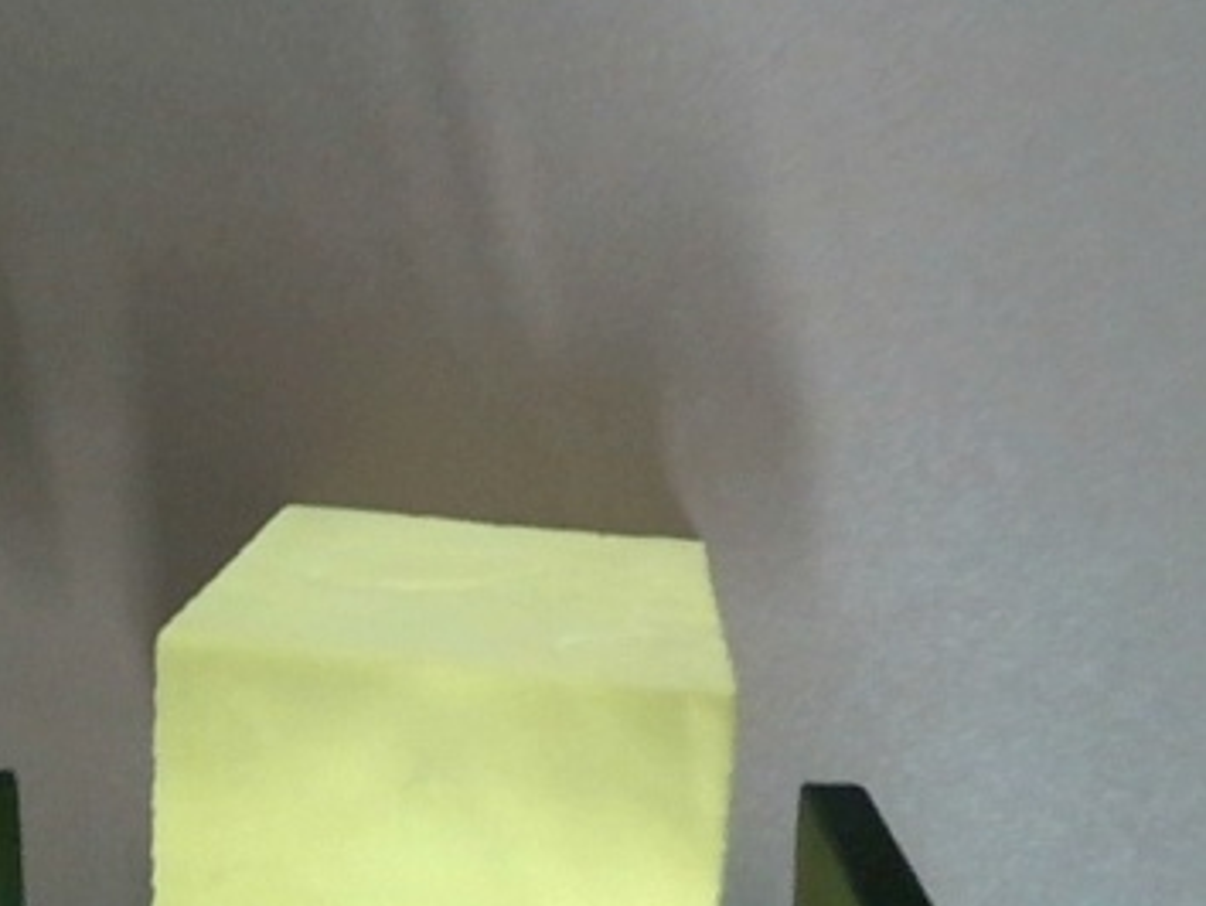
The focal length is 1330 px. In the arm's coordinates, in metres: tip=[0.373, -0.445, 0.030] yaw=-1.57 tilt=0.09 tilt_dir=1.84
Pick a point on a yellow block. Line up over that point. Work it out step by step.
Yellow block: pixel (434, 832)
Going straight down, the gripper lands at: (411, 850)
Offset right in the image ~ 0.006 m
Offset up in the image ~ 0.012 m
Image right, in the arm's axes = (cos(yaw), sin(yaw)) = (cos(-1.57), sin(-1.57)) = (0.001, -1.000)
Image up, in the arm's axes = (-sin(yaw), cos(yaw)) = (1.000, 0.001)
Move = offset right * image right + offset up * image up = 0.006 * (0.001, -1.000) + 0.012 * (1.000, 0.001) = (0.012, -0.006) m
New position = tip + move = (0.373, -0.445) + (0.012, -0.006) = (0.385, -0.451) m
Distance to move = sqrt(0.012**2 + (-0.006)**2) = 0.013 m
Lined up before moving (within 0.02 m)? 0.013 < 0.02, so yes
